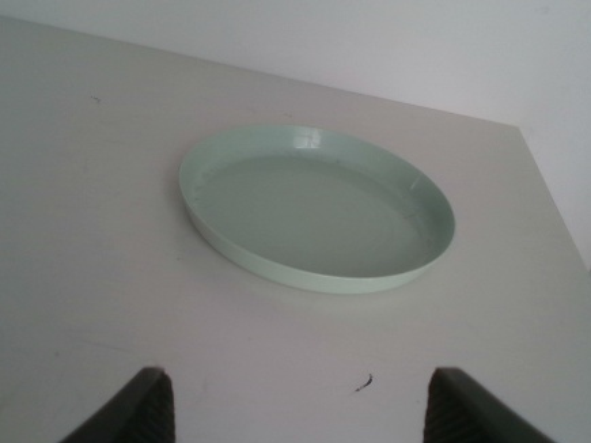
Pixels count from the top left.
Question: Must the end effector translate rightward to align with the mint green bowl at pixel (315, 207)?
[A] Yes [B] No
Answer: [A]

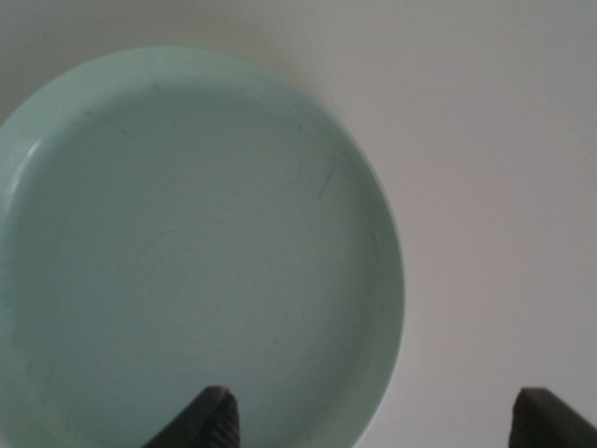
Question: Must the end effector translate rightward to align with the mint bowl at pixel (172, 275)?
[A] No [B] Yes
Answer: [A]

